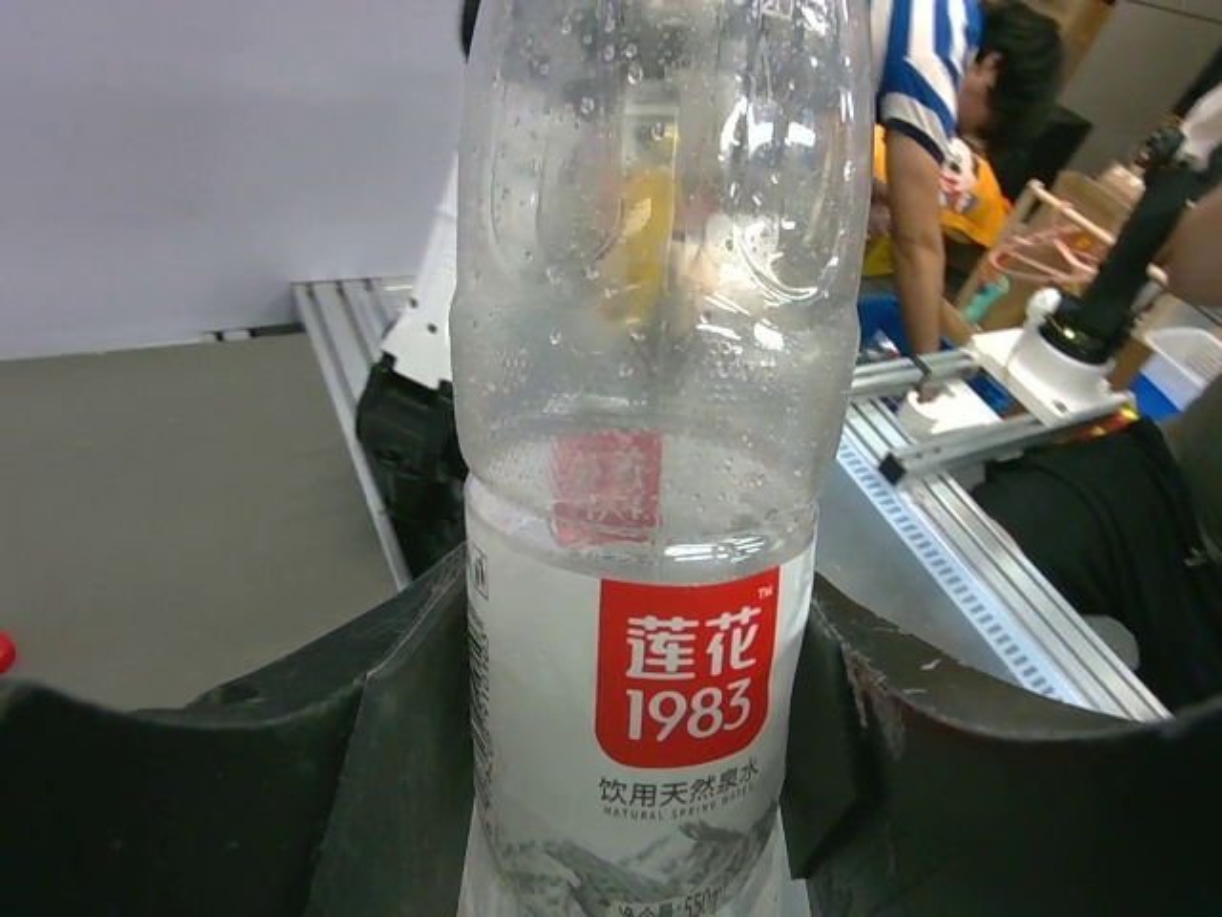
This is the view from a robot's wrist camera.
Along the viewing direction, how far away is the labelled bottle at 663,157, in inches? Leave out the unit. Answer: 3.0
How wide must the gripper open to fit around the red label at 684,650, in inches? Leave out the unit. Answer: 0.9
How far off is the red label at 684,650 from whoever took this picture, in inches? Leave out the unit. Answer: 3.4
